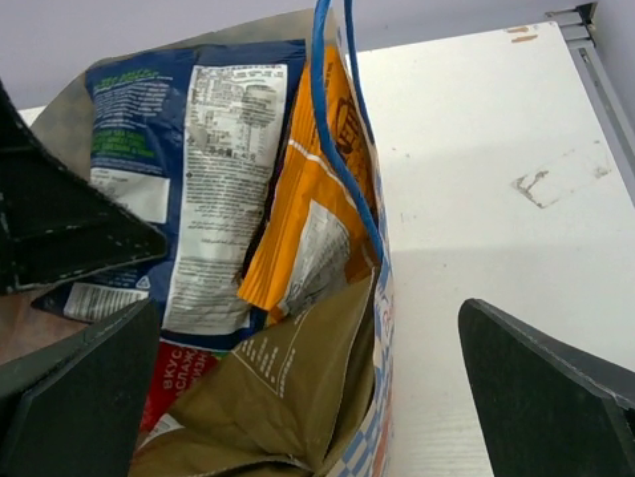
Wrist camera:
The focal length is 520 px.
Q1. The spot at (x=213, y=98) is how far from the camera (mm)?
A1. Approximately 291 mm.

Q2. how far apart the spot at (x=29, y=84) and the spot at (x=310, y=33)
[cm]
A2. Close to 62.8 cm.

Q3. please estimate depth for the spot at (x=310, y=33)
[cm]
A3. 32.1 cm from the camera.

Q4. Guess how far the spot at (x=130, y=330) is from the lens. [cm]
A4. Roughly 12.5 cm from the viewpoint.

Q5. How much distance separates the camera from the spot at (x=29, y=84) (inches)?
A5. It's 30.4 in away.

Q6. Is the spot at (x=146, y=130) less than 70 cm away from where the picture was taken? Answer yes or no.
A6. Yes.

